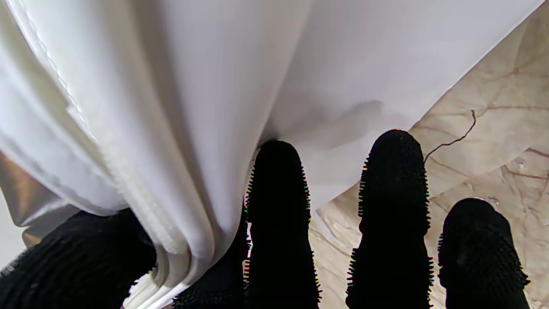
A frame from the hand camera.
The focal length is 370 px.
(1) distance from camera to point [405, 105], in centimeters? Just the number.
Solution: 15.3
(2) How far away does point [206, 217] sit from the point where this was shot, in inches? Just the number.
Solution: 3.6
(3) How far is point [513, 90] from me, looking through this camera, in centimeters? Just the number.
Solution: 12.8
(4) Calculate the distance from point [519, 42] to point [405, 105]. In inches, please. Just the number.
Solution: 1.8
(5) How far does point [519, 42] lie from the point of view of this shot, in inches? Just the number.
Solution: 4.8
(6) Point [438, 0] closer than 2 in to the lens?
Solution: nope
